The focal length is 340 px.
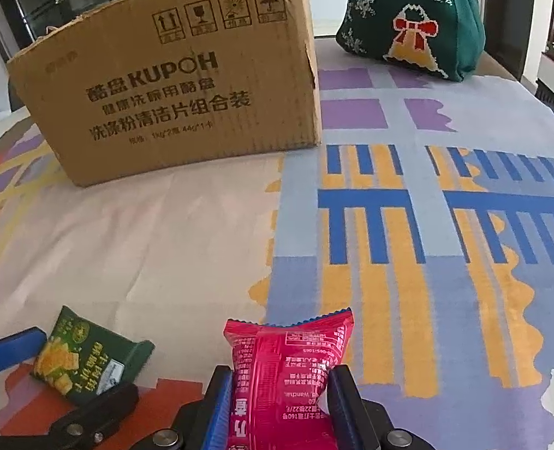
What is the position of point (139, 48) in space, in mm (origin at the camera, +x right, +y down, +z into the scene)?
(-91, -123, 192)

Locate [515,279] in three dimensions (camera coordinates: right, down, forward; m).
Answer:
(0.138, 0.025, 0.157)

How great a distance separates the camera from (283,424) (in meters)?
0.095

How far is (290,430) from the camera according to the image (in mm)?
94

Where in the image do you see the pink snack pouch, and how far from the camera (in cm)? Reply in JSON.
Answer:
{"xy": [287, 389], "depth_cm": 10.0}

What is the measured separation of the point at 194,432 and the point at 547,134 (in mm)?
380

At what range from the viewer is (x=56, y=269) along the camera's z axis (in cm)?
22.1

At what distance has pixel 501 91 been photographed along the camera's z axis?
0.318 m

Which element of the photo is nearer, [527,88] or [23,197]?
[23,197]

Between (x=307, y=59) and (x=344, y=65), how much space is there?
21.7cm

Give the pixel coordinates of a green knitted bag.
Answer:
(418, 1)

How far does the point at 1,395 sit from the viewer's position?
15.1 centimetres

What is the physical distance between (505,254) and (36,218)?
0.396 meters

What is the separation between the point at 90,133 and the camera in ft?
0.789

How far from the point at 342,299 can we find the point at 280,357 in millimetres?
67

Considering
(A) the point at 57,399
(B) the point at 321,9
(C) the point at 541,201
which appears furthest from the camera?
(B) the point at 321,9

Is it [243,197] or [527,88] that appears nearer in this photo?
[243,197]

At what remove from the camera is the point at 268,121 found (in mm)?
242

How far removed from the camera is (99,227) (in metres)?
0.243
